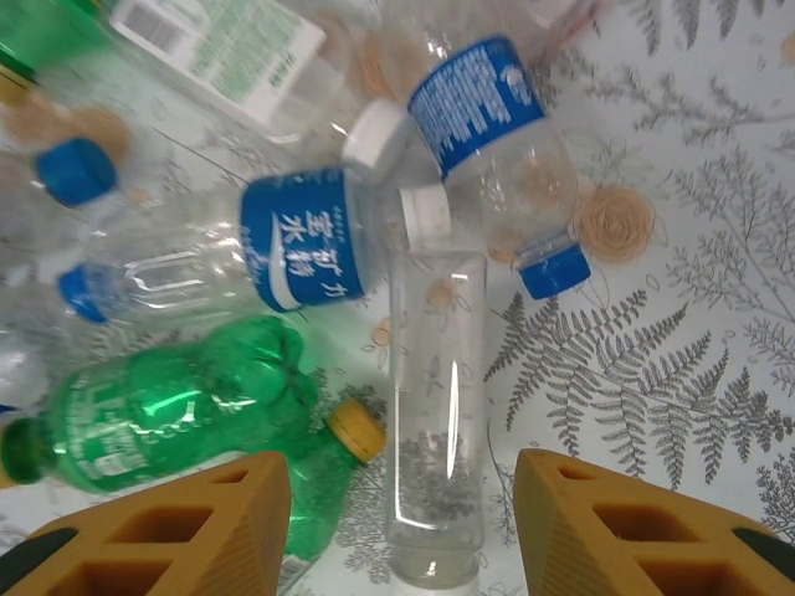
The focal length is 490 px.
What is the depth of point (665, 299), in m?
0.251
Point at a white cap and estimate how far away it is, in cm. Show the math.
Pixel: (379, 137)
Edge pixels: (358, 171), (398, 107)
Size in pixels = √((398 - 358)² + (171 - 107)²) = 75 px
True size ≈ 3.5 cm
Depth = focal length × true size / size in pixels = 490 × 3.5 / 75 = 22.9 cm
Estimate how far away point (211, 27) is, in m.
0.230
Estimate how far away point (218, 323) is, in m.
0.235
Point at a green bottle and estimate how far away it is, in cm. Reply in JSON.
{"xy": [142, 416], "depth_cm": 20.8}
